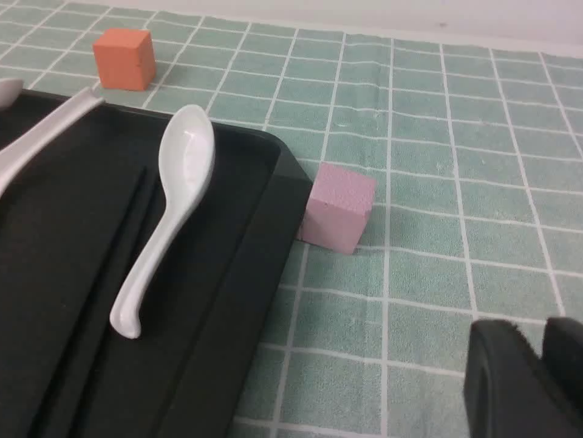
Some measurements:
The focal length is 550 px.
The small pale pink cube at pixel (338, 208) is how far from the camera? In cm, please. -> 28.8 centimeters
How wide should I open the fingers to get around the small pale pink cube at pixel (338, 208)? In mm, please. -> 33 millimeters
